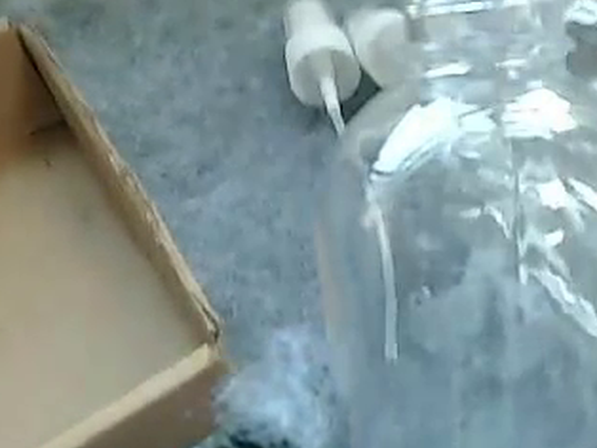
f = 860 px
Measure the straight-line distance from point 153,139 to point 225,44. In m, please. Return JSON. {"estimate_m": 0.049}
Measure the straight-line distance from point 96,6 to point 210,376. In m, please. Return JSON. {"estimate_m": 0.207}
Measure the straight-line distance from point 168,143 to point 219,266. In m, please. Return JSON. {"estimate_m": 0.058}
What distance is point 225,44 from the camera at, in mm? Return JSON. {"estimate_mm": 317}
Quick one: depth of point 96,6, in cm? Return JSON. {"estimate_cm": 34.7}
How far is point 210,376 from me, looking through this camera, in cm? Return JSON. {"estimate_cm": 18.6}
